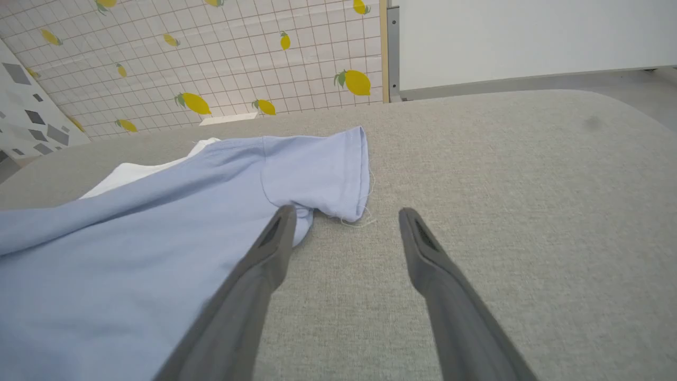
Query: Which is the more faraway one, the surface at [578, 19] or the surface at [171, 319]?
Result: surface at [578, 19]
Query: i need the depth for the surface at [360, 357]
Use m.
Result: 0.156
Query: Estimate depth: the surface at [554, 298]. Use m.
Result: 0.161
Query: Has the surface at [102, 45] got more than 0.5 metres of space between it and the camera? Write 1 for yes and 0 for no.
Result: 1
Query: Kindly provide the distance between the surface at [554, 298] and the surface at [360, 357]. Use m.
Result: 0.128
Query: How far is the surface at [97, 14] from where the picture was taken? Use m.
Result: 0.739
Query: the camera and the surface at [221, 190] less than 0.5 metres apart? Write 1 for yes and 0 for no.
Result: 1
